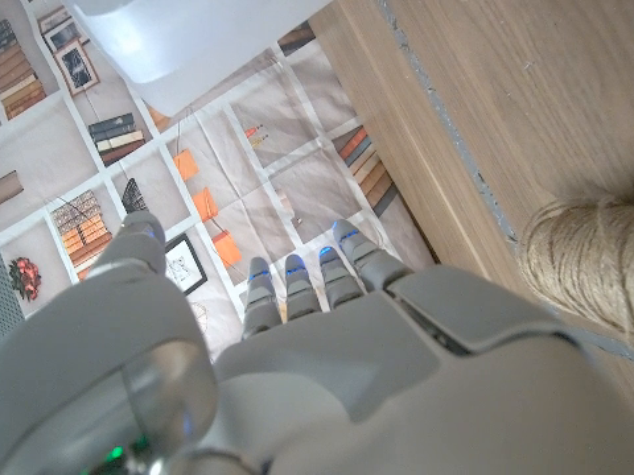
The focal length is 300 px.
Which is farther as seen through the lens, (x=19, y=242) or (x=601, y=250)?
(x=19, y=242)

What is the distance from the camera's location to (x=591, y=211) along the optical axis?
0.713ft

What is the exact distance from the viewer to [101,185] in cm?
61.1

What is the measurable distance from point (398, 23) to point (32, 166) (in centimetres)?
78.3

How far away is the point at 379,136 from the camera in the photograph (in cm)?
57.8

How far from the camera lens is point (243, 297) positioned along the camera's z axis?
578 mm

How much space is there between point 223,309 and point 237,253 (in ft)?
0.34

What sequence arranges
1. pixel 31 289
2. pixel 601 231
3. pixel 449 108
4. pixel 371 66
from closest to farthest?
pixel 601 231 < pixel 449 108 < pixel 371 66 < pixel 31 289

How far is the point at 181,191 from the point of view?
1.989 ft

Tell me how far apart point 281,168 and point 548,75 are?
0.45 m

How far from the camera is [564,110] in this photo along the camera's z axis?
0.764ft

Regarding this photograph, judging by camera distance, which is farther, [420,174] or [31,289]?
[31,289]

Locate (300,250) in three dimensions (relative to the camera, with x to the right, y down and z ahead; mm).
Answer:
(-35, 23, 585)

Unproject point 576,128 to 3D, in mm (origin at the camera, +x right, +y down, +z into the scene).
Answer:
(186, -72, 232)

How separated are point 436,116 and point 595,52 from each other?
0.612 feet

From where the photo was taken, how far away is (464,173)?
0.39 metres

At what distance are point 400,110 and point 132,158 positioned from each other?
1.800 feet

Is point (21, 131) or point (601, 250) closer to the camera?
point (601, 250)

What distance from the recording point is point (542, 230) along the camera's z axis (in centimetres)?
23.8

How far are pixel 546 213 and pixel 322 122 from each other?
1.531ft

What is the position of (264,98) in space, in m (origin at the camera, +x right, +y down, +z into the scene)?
(-0.114, -0.273, 0.629)

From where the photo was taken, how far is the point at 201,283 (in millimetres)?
584

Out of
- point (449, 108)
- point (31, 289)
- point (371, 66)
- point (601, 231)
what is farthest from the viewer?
point (31, 289)
